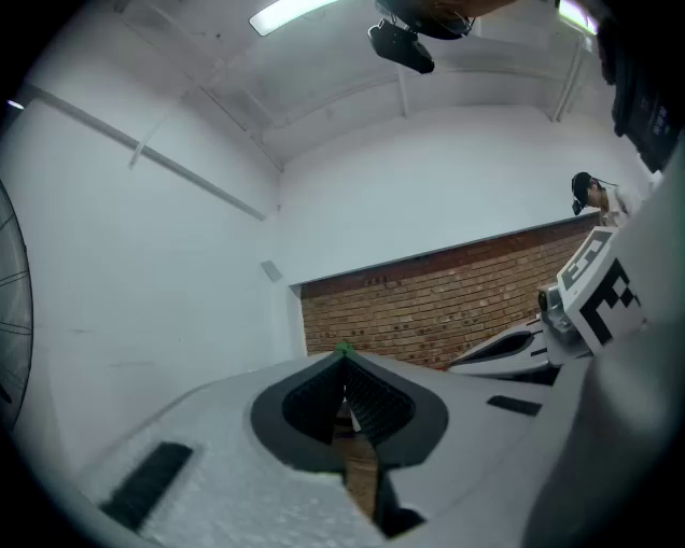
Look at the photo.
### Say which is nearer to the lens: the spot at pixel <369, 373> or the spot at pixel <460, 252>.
spot at pixel <369, 373>

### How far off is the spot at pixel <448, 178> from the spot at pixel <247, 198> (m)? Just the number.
1.823

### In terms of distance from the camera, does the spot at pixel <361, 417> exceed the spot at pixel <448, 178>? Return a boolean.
false

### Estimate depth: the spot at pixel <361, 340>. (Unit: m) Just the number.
1.331

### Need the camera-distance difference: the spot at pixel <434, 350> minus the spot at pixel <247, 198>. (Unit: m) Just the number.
-0.225

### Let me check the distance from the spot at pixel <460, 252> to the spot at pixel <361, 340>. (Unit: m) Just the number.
1.108

